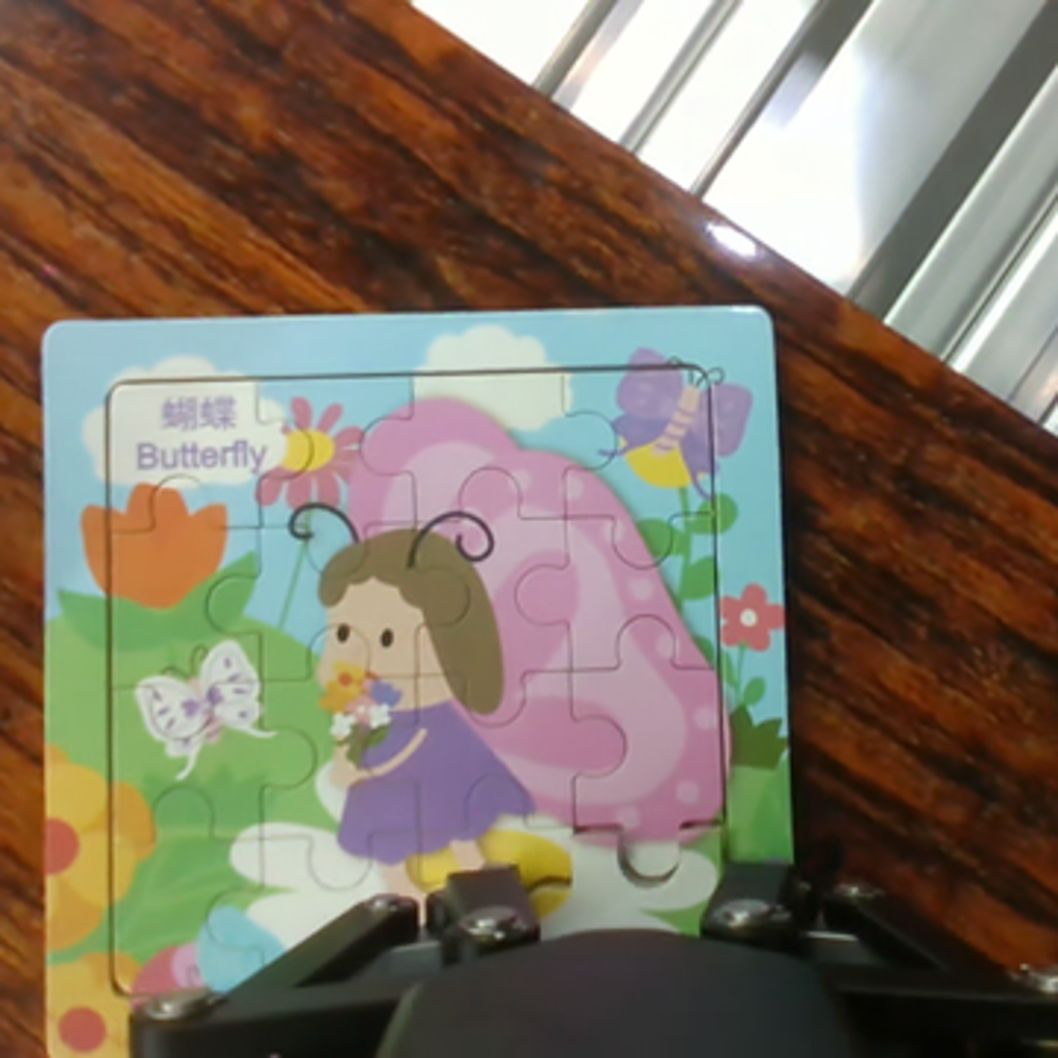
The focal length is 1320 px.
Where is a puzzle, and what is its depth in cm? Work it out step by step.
Location: (415, 548)
Opposite edges: (49, 689), (784, 672)
Size in pixels = √((784 - 49)² + (689 - 672)²) = 735 px
Real size ≈ 14.8 cm
Depth = focal length · real size / size in pixels = 1320 · 14.8 / 735 = 26.6 cm
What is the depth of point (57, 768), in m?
0.266
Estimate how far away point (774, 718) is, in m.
0.269
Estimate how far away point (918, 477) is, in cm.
27.7
